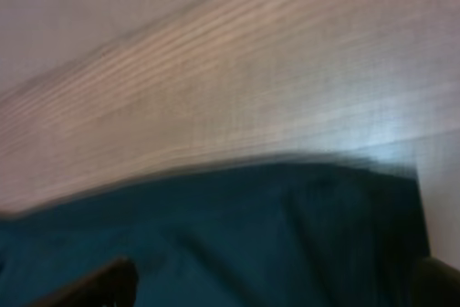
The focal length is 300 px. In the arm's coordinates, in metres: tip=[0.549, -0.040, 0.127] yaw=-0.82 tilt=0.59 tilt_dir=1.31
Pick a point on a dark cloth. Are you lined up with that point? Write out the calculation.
Dark cloth: pixel (273, 246)
Going straight down, the gripper lands at: (334, 221)
Gap right in the image ≈ -0.048 m
Gap up in the image ≈ -0.022 m
Image right, in the arm's axes = (cos(yaw), sin(yaw)) = (cos(-0.82), sin(-0.82)) = (0.682, -0.731)
Image up, in the arm's axes = (-sin(yaw), cos(yaw)) = (0.731, 0.682)
Move = gap right * image right + gap up * image up = -0.048 * (0.682, -0.731) + (-0.022) * (0.731, 0.682) = (-0.049, 0.020) m
Goal = tip + move = (0.549, -0.040) + (-0.049, 0.020) = (0.500, -0.020) m
Distance to move = sqrt((-0.049)^2 + 0.020^2) = 0.053 m
Lined up (within 0.02 m)? 0.053 >= 0.02, so no
